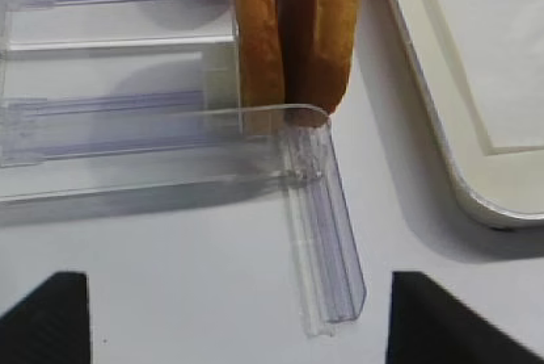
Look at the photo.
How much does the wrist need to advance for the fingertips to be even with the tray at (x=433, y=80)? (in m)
Approximately 0.253 metres.
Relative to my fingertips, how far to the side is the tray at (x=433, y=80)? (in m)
0.112 metres to the right.
